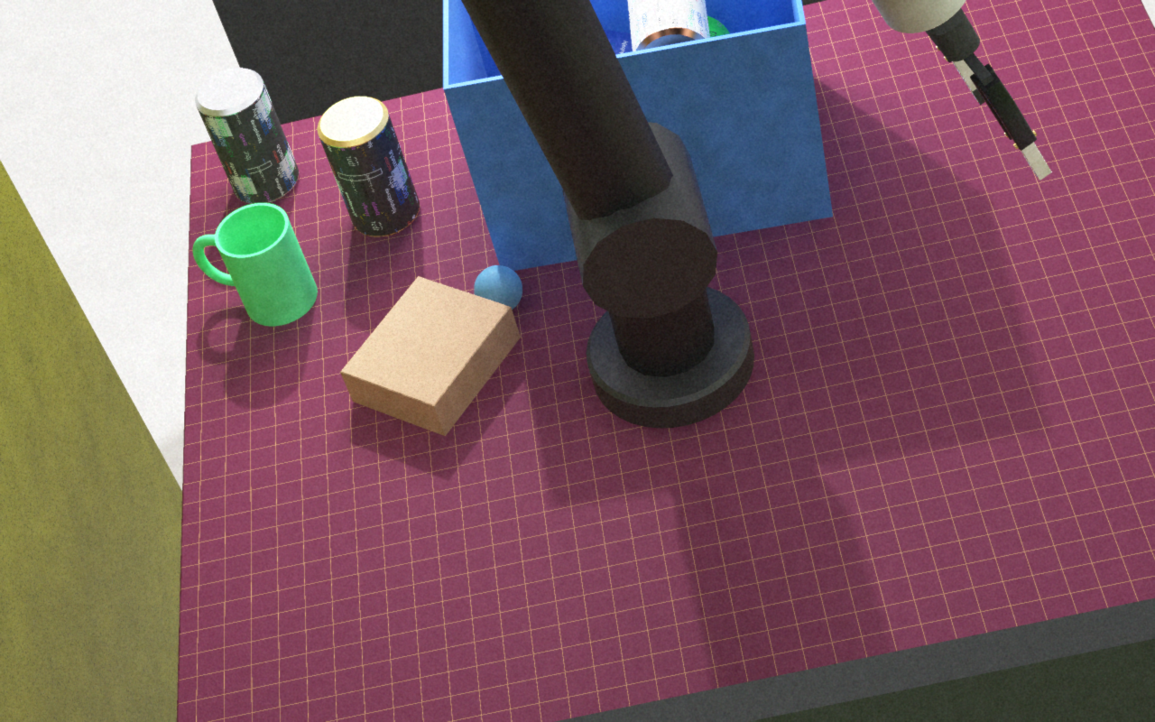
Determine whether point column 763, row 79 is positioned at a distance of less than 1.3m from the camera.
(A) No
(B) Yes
A

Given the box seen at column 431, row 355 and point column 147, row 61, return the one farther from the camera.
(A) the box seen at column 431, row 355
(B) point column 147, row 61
B

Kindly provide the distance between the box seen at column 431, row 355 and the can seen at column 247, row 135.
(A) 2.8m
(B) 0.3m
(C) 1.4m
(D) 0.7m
B

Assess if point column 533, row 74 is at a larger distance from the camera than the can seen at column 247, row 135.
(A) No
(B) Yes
A

